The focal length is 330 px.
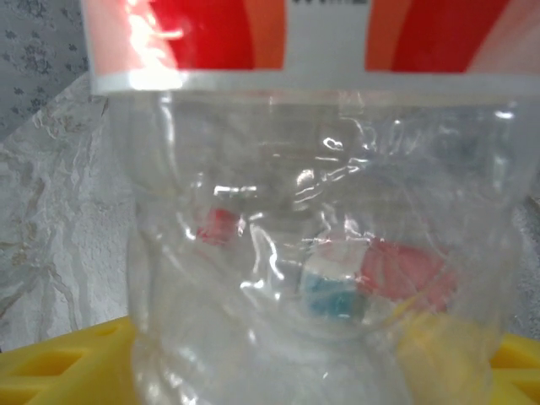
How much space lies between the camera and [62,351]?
0.071 meters

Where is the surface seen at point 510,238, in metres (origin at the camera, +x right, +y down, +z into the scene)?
(0.179, 0.027, 0.245)

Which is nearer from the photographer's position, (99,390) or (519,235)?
(99,390)

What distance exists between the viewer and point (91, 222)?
0.373 meters

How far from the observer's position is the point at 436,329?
8.0 cm

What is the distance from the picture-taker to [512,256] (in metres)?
0.238

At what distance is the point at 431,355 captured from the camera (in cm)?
7.6

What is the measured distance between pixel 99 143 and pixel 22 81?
0.245 meters

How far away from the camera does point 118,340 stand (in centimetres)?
7.7

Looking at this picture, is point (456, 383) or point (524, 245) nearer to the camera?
point (456, 383)

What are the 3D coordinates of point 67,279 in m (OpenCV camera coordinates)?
(-0.214, 0.081, 0.344)

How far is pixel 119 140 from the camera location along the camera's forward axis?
0.421m

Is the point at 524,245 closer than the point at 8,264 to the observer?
Yes

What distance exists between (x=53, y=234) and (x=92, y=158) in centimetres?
10.9

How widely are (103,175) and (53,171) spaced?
91mm

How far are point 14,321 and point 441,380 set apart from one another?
412 millimetres

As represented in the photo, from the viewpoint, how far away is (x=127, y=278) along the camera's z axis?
0.319 metres
